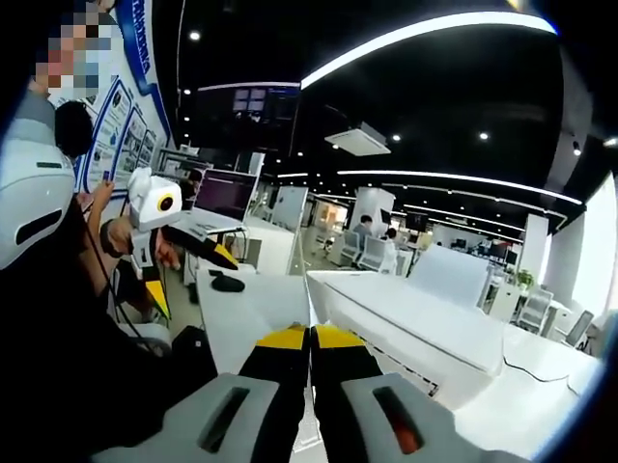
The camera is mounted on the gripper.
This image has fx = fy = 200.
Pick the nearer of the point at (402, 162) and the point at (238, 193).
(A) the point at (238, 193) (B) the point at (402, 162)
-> A
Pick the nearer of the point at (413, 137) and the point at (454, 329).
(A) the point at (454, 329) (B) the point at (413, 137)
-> A
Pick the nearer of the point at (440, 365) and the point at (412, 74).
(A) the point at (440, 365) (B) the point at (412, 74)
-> A
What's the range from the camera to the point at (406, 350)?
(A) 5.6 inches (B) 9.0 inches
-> B
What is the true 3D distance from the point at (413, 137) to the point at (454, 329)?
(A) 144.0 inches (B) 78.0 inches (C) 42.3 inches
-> A
